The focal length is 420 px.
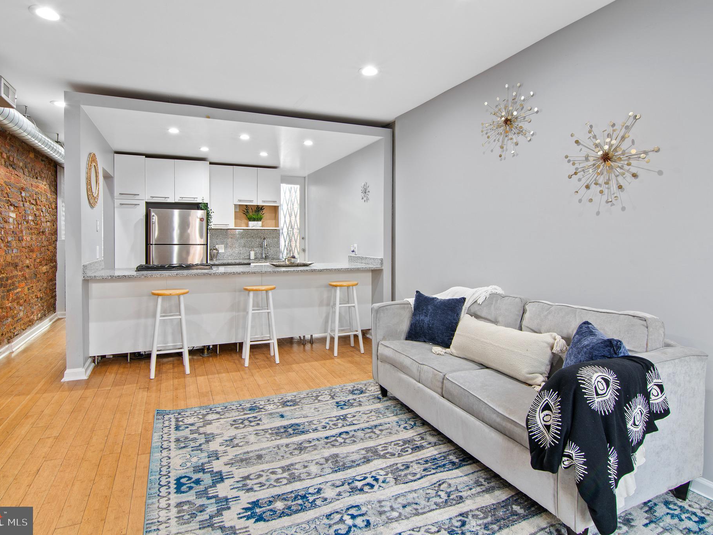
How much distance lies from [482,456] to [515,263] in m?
1.50

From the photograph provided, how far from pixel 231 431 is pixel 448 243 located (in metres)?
2.38

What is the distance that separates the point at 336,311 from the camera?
4446 millimetres

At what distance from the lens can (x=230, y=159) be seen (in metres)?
6.05

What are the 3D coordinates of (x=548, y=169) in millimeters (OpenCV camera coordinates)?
(1283, -653, 2858)

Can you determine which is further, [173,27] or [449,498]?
[173,27]

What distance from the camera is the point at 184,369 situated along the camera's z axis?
156 inches

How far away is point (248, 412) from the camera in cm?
298

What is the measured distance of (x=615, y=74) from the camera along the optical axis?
2.45 m

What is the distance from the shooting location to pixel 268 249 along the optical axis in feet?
23.1

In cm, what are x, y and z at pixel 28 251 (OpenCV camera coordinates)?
(-405, -20, 515)

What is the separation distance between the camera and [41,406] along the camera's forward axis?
3.07 meters

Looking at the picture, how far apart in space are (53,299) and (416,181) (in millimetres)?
5734

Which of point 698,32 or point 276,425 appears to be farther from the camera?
point 276,425

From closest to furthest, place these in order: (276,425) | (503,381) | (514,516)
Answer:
(514,516)
(503,381)
(276,425)

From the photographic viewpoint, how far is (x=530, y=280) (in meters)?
3.01

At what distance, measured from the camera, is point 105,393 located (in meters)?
3.32

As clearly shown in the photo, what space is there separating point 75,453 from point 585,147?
3505 millimetres

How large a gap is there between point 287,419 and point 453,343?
48.7 inches

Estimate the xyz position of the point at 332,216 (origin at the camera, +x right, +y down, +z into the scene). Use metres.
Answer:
(-0.36, -0.77, 6.44)

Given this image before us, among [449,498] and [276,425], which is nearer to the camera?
[449,498]

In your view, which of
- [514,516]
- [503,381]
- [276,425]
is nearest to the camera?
[514,516]

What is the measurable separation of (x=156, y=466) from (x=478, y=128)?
326 centimetres
